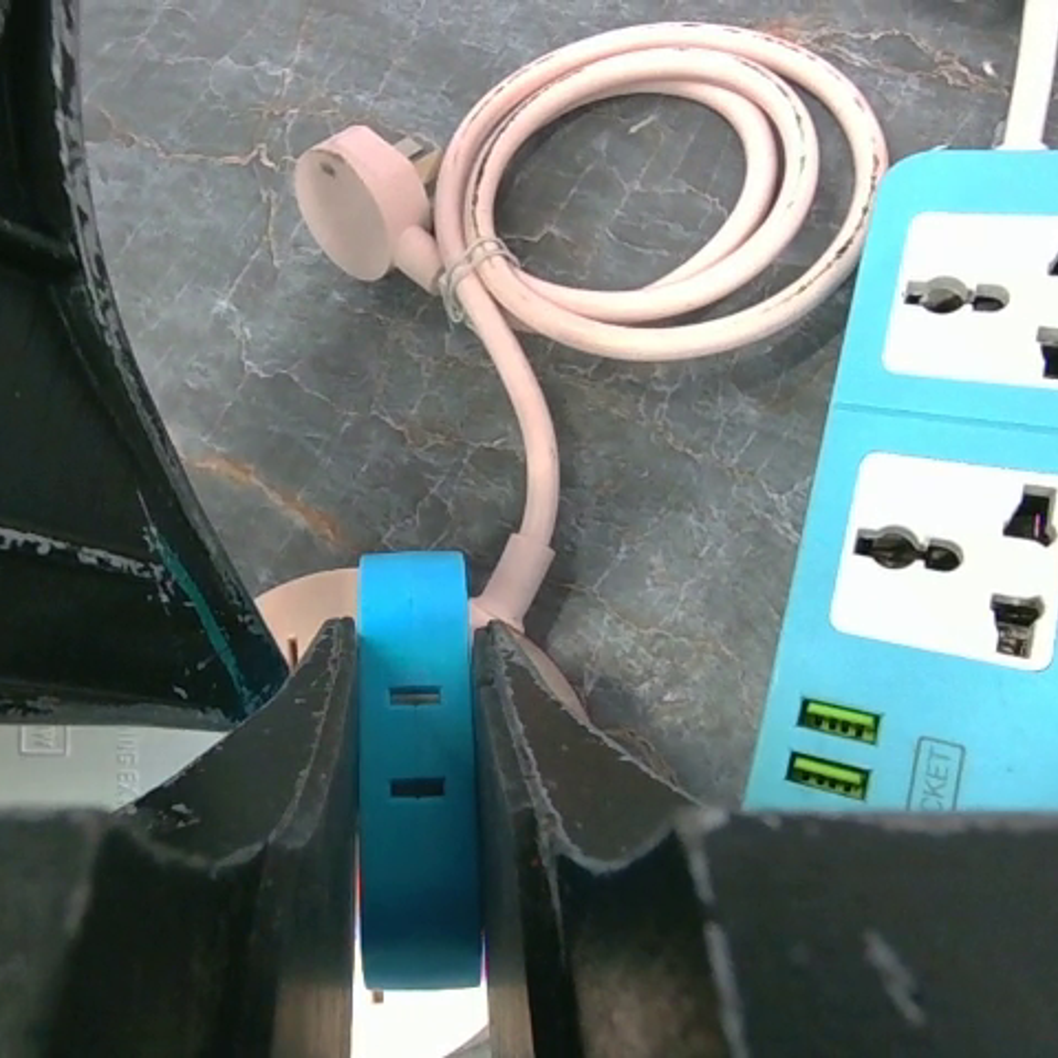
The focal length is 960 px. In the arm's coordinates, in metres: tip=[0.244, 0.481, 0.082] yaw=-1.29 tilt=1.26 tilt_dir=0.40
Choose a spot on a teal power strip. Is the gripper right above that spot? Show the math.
Teal power strip: at (968, 486)
Spot straight below the gripper: (421, 639)
Offset right in the image ≈ 0.087 m
Offset up in the image ≈ 0.027 m
Image right, in the arm's axes = (cos(yaw), sin(yaw)) = (cos(-1.29), sin(-1.29)) = (0.277, -0.961)
Image up, in the arm's axes = (-sin(yaw), cos(yaw)) = (0.961, 0.277)
Move = offset right × image right + offset up × image up = 0.087 × (0.277, -0.961) + 0.027 × (0.961, 0.277) = (0.050, -0.076) m
Target = tip + move = (0.244, 0.481) + (0.050, -0.076) = (0.294, 0.405) m
Distance to move = √(0.050² + (-0.076)²) = 0.091 m
Lined up (within 0.02 m)? 0.091 ≥ 0.02, so no
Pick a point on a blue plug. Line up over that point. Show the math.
Blue plug: at (413, 774)
Spot straight below the gripper: (421, 639)
Offset right in the image ≈ 0.006 m
Offset up in the image ≈ -0.024 m
Image right, in the arm's axes = (cos(yaw), sin(yaw)) = (cos(-1.29), sin(-1.29)) = (0.277, -0.961)
Image up, in the arm's axes = (-sin(yaw), cos(yaw)) = (0.961, 0.277)
Move = offset right × image right + offset up × image up = 0.006 × (0.277, -0.961) + (-0.024) × (0.961, 0.277) = (-0.021, -0.012) m
Target = tip + move = (0.244, 0.481) + (-0.021, -0.012) = (0.223, 0.469) m
Distance to move = √((-0.021)² + (-0.012)²) = 0.024 m
Lined up to begin with (within 0.02 m)? 0.024 ≥ 0.02, so no
